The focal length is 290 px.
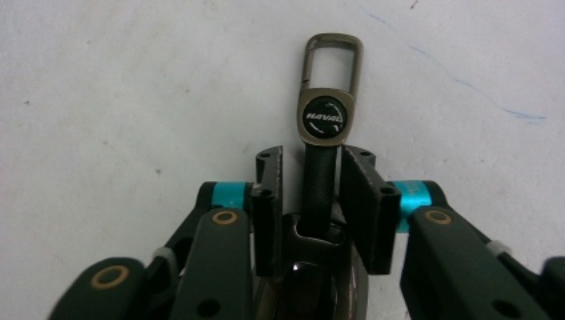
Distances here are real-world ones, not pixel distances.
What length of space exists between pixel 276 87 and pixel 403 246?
0.074 m

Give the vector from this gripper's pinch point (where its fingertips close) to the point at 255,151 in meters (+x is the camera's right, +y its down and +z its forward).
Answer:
(-0.019, -0.010, 0.003)

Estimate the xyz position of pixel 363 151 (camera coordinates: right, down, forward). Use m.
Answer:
(0.025, -0.003, 0.090)

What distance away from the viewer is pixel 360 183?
0.077m

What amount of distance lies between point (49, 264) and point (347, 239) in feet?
0.411

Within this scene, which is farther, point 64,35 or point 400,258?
point 64,35

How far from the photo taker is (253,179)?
115 mm

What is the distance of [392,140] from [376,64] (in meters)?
0.030

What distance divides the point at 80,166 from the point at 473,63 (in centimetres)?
16.3

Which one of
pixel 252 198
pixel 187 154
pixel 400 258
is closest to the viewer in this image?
pixel 252 198

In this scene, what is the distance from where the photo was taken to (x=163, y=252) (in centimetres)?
6.4

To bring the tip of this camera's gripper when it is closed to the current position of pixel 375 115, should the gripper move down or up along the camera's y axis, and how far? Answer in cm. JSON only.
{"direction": "up", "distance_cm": 2.4}

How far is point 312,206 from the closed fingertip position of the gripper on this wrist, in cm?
2.5

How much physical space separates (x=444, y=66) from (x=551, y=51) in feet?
0.122

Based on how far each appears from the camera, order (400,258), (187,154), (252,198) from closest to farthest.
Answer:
(252,198), (400,258), (187,154)

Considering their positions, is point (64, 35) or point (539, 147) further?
point (64, 35)

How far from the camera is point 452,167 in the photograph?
0.107 m

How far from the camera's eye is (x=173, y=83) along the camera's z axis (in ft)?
0.392

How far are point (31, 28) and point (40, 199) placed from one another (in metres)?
0.075

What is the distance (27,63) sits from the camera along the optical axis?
127 millimetres

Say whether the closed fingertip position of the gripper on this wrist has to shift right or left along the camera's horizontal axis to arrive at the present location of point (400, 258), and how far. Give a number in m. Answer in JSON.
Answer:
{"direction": "right", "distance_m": 0.030}

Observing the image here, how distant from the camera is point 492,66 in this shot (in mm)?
107

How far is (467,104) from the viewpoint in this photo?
0.353 feet

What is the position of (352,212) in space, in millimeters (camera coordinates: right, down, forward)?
(20, 15, 84)

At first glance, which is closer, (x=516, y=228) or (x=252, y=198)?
(x=252, y=198)

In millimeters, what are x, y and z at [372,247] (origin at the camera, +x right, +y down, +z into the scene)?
(22, 22, 72)

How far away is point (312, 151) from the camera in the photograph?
0.298 ft
